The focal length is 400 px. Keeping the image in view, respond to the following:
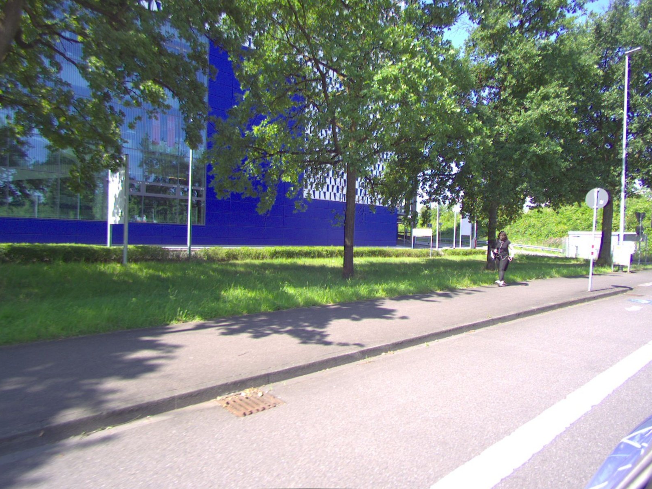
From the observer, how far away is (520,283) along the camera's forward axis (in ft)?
42.1

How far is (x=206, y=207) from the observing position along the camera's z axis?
1289 inches

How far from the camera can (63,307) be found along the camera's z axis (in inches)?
260

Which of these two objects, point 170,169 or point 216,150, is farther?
point 170,169

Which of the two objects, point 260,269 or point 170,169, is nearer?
point 260,269

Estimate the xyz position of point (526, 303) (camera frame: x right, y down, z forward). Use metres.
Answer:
(4.40, 1.25, 9.11)

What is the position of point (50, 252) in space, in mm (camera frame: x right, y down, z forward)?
(-9612, 273, 13741)

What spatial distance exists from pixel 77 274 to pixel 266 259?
8.44 meters

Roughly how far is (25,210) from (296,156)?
790 inches

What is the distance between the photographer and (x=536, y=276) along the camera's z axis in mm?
14765

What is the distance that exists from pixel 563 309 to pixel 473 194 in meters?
15.2

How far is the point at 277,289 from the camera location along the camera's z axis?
9400 mm

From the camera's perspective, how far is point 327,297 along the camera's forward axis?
8.34 metres

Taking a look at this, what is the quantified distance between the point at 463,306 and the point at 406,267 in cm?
1090

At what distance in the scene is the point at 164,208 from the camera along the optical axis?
4715cm

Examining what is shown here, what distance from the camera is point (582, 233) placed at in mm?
42610

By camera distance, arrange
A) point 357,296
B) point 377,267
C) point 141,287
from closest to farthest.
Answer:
point 357,296 < point 141,287 < point 377,267

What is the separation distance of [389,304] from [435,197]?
637 inches

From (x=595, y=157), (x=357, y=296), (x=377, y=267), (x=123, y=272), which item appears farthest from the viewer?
(x=595, y=157)

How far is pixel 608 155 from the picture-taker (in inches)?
974

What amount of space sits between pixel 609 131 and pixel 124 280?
2676 centimetres

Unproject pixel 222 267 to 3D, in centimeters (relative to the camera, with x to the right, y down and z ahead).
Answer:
(-373, 81, 1445)

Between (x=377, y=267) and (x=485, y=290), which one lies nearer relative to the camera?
(x=485, y=290)
